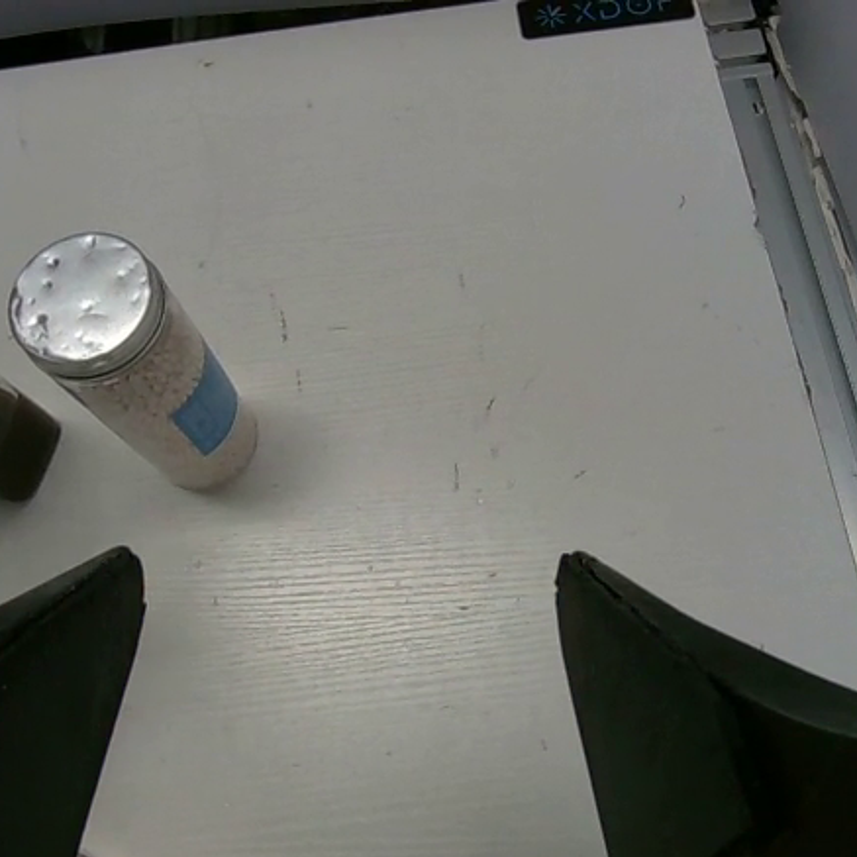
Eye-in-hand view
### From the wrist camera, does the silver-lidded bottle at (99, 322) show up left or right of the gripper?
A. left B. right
A

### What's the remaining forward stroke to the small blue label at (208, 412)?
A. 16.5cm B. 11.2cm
A

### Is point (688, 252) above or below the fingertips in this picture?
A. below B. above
B

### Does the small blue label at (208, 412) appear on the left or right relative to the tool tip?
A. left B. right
A

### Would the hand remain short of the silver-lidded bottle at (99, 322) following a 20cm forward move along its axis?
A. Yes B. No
B

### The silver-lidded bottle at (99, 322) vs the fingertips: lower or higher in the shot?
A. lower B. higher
B

